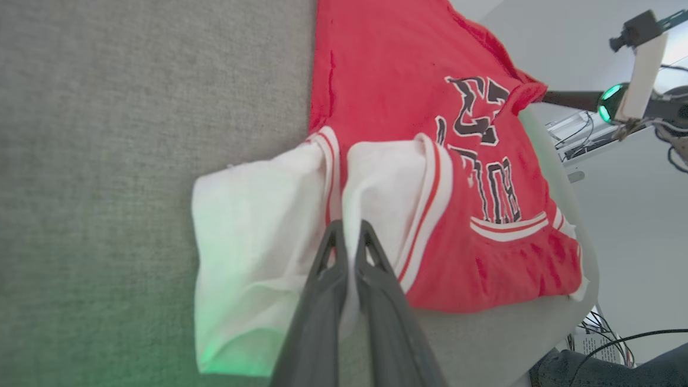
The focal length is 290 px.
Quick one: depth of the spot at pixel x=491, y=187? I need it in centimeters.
Its depth is about 24 centimeters.
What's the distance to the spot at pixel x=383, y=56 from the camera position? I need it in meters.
Somewhere near 0.19 meters.
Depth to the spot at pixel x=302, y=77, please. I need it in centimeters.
Its depth is about 15 centimeters.
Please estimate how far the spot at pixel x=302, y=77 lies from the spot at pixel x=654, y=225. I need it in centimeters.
That's roughly 196 centimeters.
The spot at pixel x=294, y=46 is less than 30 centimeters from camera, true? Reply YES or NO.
YES.
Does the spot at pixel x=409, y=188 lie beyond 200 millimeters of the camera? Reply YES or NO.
NO.
